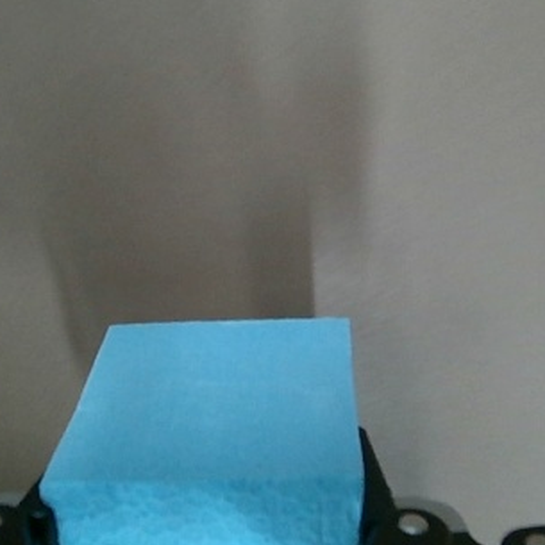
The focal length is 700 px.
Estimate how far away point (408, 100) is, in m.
0.187
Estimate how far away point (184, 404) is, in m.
0.144
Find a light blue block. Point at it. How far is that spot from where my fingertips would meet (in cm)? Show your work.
Where the fingertips would meet: pixel (221, 485), depth ≈ 16.4 cm
Light blue block: pixel (201, 485), depth ≈ 12.4 cm
Ahead = object depth − fingertip depth = 12.4 − 16.4 = -4.0 cm
Right of the fingertips ≈ -0.1 cm
Down from the fingertips ≈ -1.5 cm
Distance = √(ahead² + right² + down²) = √((-4.0)² + (-0.1)² + (-1.5)²) = 4.3 cm
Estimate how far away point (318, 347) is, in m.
0.163
